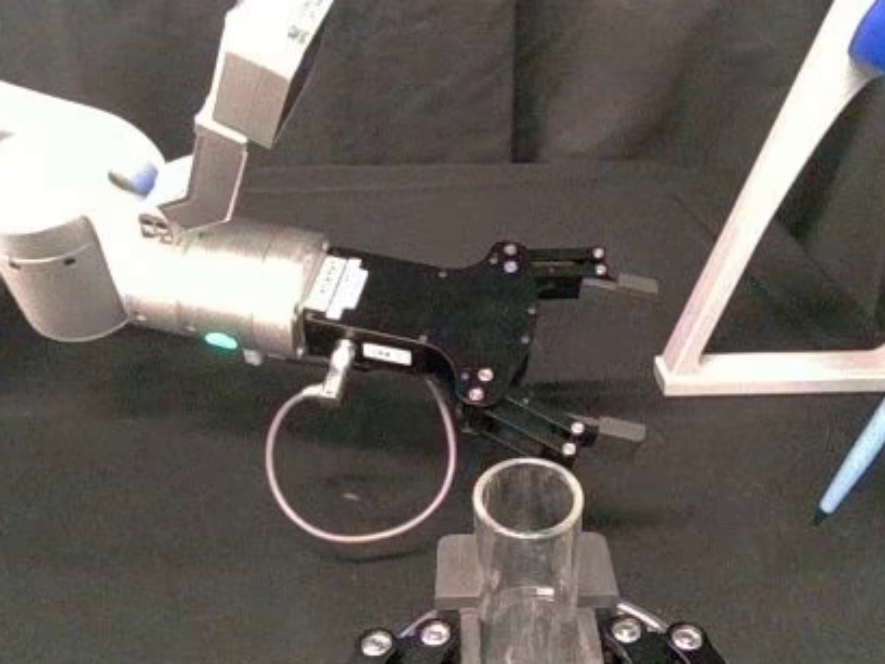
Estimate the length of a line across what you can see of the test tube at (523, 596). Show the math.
Physical size ≈ 1.6 cm
Opposite edges: (479, 596), (576, 596)
Size in the image = 576 - 479 = 97 px
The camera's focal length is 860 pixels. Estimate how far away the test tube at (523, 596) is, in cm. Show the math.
Depth = focal length · physical size / size in the image = 860 · 1.6 / 97 = 14.2 cm
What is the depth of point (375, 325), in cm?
35.8
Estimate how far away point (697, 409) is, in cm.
49.9
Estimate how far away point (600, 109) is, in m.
0.778
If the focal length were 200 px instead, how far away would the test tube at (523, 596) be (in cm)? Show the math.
Depth = focal length · physical size / size in the image = 200 · 1.6 / 97 = 3.3 cm
